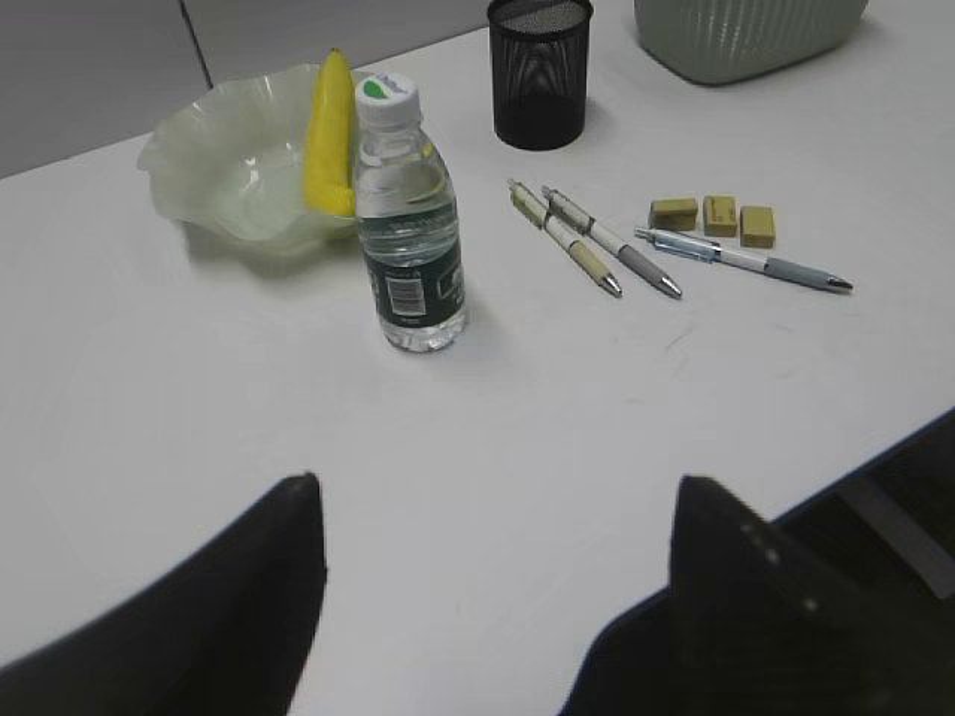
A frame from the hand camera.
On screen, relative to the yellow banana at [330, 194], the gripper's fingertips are lower.
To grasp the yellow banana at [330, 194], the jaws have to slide left.
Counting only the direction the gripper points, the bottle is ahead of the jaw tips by 289 millimeters.
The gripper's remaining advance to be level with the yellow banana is 421 millimeters.
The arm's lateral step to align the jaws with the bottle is 43 millimeters to the left.
